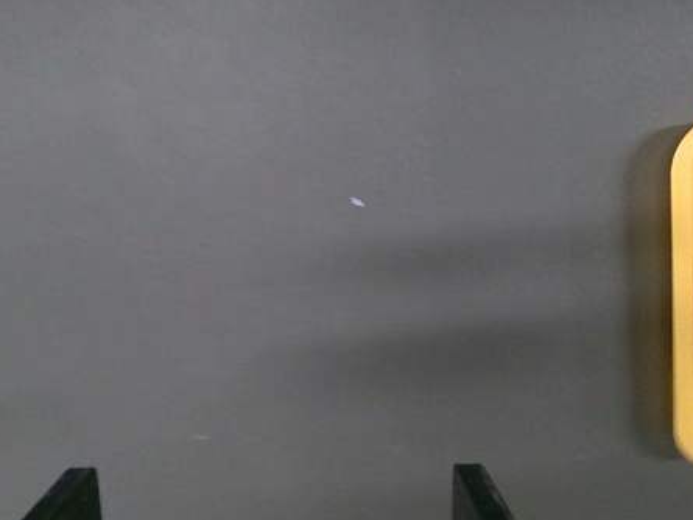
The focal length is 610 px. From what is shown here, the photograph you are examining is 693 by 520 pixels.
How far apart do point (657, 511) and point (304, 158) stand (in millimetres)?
408

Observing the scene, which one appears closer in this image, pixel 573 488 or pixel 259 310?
pixel 259 310

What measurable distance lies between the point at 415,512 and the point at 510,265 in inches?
8.63

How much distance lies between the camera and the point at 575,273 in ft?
1.505

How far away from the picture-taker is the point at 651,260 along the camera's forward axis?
0.459 metres

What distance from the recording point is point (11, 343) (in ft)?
1.491

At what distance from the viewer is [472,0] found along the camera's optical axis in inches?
16.43

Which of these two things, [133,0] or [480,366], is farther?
[480,366]

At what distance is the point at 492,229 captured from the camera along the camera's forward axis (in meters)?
0.450

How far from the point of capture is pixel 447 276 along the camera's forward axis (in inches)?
17.95

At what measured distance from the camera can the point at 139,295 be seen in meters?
0.450

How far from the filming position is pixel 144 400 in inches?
18.42

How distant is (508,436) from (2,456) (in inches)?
16.22

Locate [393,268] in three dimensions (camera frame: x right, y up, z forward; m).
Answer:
(0.034, -0.007, 0.453)

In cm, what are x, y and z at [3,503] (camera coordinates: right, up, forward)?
(-28.7, -20.4, 48.2)

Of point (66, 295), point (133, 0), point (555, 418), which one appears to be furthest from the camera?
point (555, 418)

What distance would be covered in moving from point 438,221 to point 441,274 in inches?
1.57

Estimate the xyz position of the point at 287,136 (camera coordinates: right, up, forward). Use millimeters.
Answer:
(-42, 88, 430)

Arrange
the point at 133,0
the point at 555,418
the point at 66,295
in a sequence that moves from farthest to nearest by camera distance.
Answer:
1. the point at 555,418
2. the point at 66,295
3. the point at 133,0

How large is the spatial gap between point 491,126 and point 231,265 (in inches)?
8.38

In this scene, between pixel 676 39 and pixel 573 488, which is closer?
pixel 676 39

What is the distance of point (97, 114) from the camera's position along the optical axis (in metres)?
0.422

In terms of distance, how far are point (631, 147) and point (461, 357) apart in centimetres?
19.5
